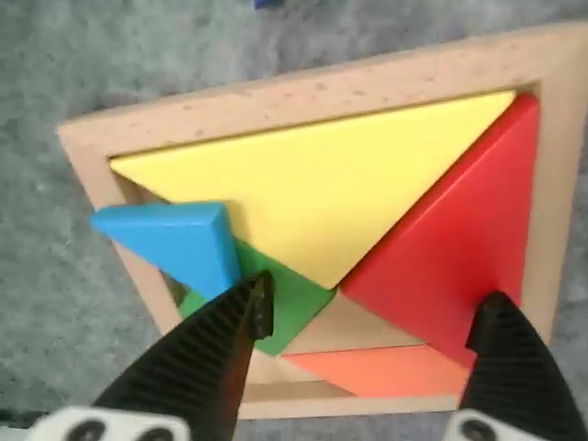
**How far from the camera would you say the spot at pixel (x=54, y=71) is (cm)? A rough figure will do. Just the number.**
10

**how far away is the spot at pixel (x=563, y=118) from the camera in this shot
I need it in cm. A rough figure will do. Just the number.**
9

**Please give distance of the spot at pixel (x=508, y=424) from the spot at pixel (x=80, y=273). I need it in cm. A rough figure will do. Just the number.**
13

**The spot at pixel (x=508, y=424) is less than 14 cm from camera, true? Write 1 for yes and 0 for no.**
1

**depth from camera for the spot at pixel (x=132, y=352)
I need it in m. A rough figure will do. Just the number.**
0.16

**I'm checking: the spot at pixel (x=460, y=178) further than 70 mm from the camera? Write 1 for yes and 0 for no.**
1

